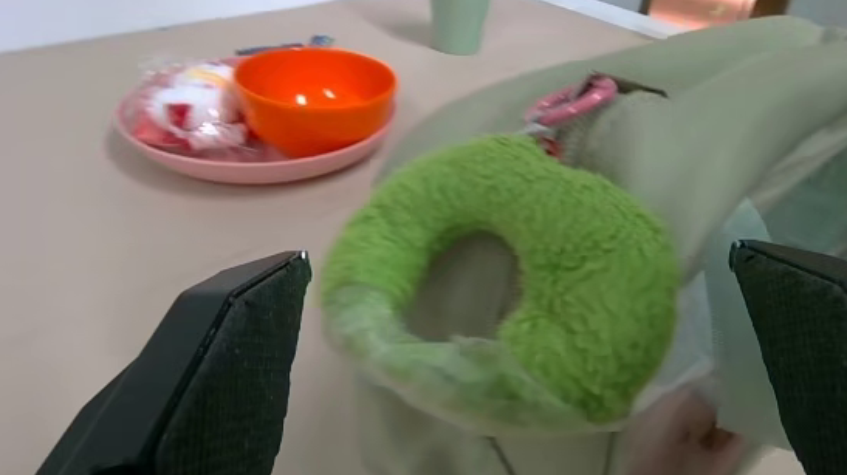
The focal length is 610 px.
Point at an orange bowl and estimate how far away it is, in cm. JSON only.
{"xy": [322, 82], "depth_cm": 48.0}
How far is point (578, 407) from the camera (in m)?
0.10
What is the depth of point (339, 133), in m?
0.41
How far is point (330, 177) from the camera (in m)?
0.42
